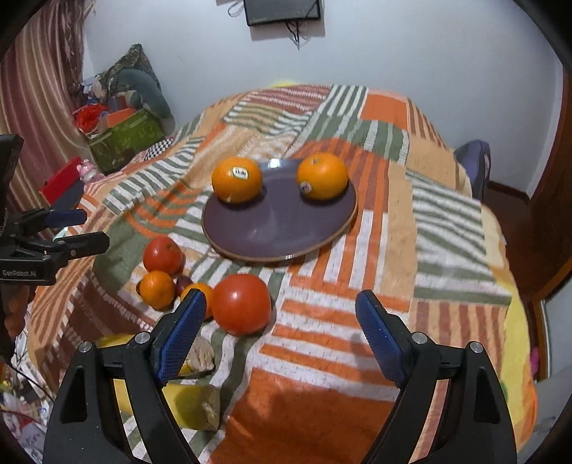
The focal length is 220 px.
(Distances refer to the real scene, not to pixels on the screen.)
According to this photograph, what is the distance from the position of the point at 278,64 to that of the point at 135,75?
3.222 ft

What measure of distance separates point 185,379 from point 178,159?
439 mm

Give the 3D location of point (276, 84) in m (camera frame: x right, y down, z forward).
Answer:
(-0.016, -0.903, 1.081)

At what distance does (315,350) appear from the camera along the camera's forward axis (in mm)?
150

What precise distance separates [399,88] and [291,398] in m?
1.405

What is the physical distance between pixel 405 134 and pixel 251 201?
35.3 cm

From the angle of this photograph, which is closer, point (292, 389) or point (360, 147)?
point (292, 389)

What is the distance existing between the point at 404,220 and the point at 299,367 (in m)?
0.192

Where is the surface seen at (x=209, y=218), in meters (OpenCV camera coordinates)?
(-0.088, -0.023, 0.268)

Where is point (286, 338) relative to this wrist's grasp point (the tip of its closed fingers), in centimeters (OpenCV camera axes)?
(0.4, 4.4, 3.3)

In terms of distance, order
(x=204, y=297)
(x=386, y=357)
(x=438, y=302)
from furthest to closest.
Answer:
(x=438, y=302) → (x=204, y=297) → (x=386, y=357)

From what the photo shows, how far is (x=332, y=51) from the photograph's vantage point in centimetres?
85.6

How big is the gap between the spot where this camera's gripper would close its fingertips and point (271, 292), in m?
0.065

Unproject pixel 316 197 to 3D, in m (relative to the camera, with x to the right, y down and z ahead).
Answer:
(0.044, -0.046, 0.255)

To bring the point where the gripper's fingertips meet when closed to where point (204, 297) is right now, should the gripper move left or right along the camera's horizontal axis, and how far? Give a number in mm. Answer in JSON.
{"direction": "left", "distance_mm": 39}

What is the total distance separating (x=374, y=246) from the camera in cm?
20.3

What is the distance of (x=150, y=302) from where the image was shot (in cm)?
17.8

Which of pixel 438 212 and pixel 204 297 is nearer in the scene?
pixel 204 297

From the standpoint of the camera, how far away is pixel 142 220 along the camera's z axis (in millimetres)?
304

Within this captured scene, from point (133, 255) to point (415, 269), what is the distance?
336 millimetres

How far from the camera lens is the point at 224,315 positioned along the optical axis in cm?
15.0

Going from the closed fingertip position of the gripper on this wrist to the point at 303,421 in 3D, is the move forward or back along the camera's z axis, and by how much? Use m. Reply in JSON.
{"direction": "back", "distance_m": 0.020}

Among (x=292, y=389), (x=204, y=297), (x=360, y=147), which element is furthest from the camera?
(x=360, y=147)

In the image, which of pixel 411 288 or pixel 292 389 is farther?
pixel 411 288

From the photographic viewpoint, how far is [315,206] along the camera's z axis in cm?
26.5

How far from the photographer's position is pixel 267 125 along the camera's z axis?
1.457 feet

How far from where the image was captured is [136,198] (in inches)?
12.22
